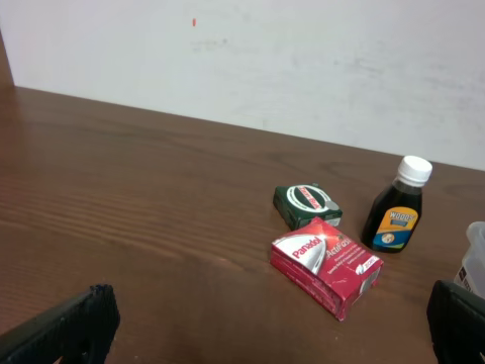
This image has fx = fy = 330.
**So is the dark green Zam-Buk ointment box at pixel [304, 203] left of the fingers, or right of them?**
right

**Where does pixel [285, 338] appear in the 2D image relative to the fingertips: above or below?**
below

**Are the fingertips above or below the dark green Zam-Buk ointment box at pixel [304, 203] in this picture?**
below

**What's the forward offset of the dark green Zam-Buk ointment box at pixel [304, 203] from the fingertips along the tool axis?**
26.7 cm

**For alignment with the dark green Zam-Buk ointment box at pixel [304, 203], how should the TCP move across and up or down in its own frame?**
4.6 cm to the right, 12.1 cm down

